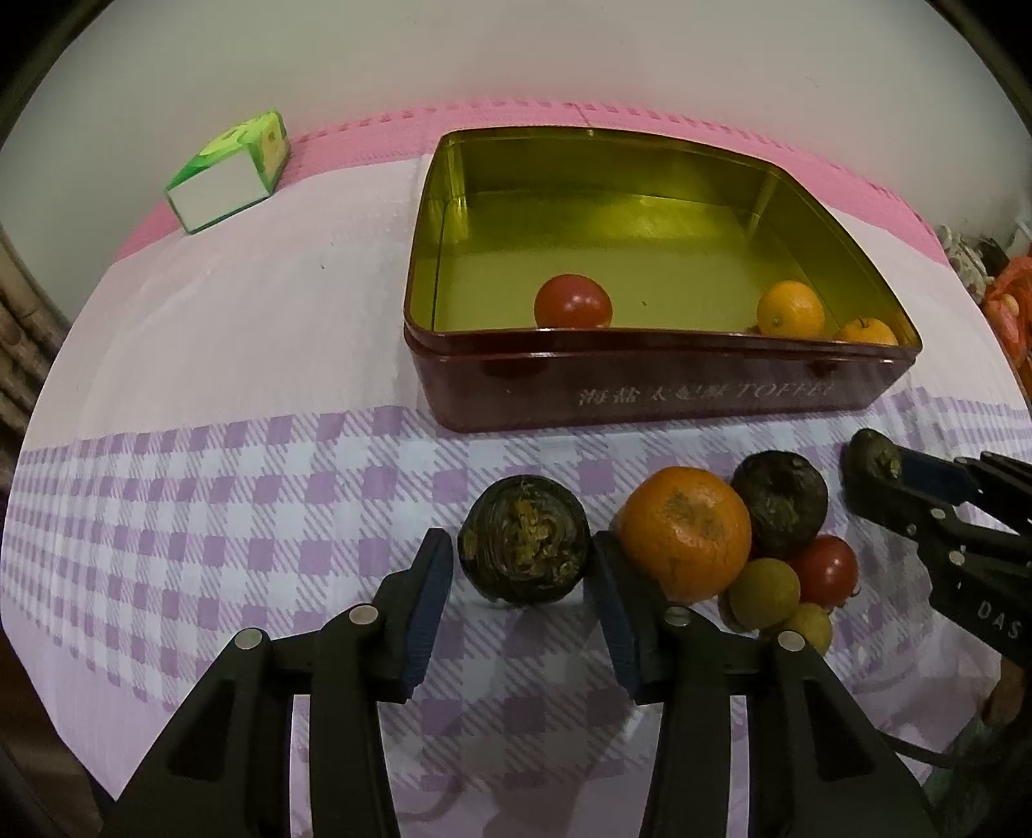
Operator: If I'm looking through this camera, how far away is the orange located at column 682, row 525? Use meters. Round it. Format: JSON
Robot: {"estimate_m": 0.10}
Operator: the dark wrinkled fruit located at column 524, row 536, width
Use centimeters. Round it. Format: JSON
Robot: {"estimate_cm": 4}
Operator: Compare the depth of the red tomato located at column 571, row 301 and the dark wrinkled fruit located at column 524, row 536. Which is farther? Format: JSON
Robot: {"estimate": "red tomato"}
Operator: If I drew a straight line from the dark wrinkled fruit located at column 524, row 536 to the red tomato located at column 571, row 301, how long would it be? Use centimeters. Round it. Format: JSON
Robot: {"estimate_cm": 9}
